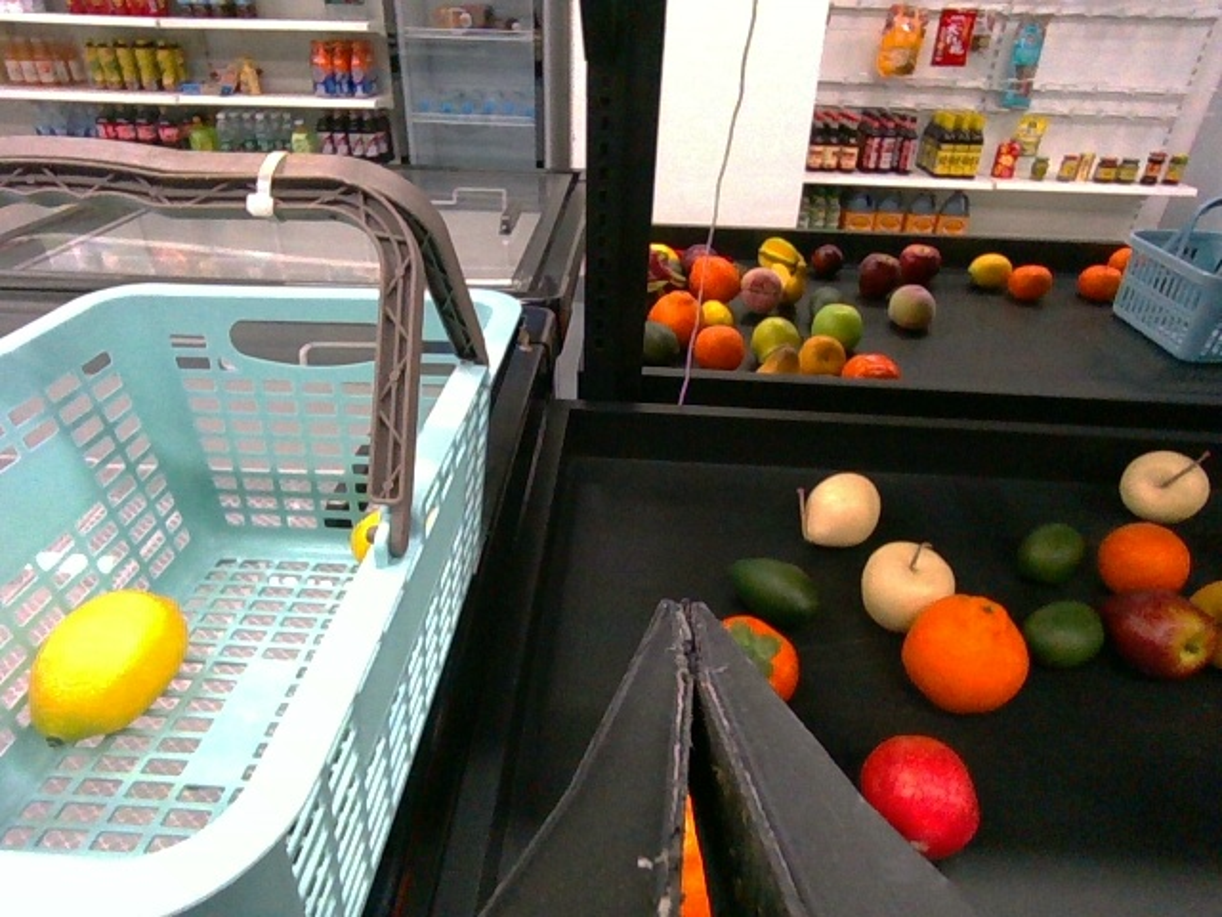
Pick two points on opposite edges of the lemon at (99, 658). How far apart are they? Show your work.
True size ≈ 6.3 cm
Opposite edges: (61, 620), (148, 708)
Size in pixels = sqrt((148 - 61)^2 + (708 - 620)^2) = 124 px
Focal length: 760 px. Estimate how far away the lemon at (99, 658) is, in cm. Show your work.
Distance from the camera = focal length * true size / size in pixels = 760 * 6.3 / 124 = 38.6 cm
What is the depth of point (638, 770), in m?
0.071
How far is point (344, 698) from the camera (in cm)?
21.5
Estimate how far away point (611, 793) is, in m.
0.069
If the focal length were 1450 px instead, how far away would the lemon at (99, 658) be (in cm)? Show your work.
Distance from the camera = focal length * true size / size in pixels = 1450 * 6.3 / 124 = 73.7 cm
